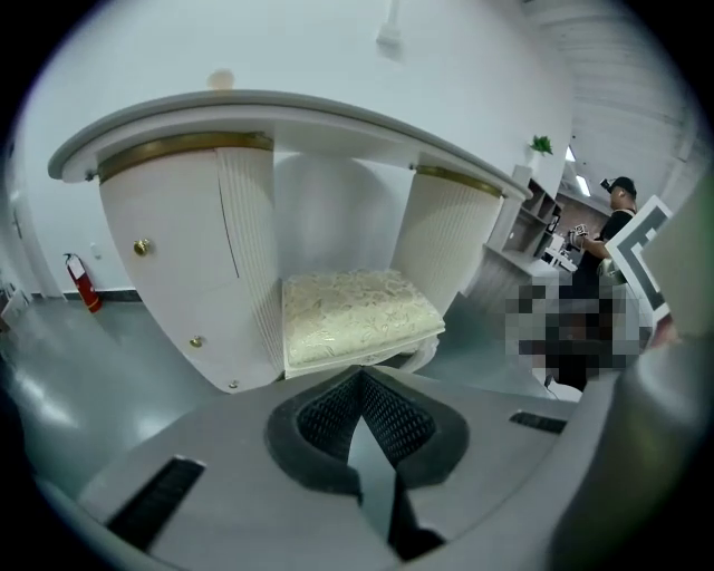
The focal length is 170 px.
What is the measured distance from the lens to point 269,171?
27.9 centimetres

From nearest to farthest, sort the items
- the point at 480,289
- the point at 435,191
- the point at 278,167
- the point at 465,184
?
the point at 465,184
the point at 435,191
the point at 278,167
the point at 480,289

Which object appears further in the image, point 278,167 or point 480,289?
point 480,289

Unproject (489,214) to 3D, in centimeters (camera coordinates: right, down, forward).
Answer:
(34.8, -18.5, 36.3)

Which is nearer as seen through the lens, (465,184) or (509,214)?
(465,184)

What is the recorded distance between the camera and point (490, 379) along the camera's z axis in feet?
2.106

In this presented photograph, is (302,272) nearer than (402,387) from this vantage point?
No

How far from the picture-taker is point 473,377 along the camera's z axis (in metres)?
0.651

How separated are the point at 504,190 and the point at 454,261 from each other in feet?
0.760

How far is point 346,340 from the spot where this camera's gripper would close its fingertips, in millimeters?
173

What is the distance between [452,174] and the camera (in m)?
0.333

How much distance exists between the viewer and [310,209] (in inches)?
26.39

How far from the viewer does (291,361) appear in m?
0.237

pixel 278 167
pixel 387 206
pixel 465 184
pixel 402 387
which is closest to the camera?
pixel 402 387

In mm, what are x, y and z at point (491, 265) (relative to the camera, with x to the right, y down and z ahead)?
(964, -130, 1031)

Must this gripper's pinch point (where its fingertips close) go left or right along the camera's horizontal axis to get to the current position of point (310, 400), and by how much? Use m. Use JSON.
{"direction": "left", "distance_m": 0.030}

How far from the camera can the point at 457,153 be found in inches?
8.40

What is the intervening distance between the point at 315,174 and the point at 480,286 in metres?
1.323

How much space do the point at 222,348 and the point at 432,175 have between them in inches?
26.31

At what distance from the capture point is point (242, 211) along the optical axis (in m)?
0.241

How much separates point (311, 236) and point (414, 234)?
1.555 ft

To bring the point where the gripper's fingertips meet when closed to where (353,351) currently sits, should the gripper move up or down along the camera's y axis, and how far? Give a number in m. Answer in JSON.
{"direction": "down", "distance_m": 0.060}

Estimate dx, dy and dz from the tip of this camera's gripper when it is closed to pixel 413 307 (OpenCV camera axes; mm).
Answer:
(115, -1, 254)

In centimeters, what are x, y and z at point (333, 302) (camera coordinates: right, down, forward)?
(-5.3, 3.9, 34.2)

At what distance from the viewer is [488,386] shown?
2.010 ft

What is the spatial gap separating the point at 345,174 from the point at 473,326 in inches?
44.00

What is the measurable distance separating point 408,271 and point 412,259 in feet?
0.140
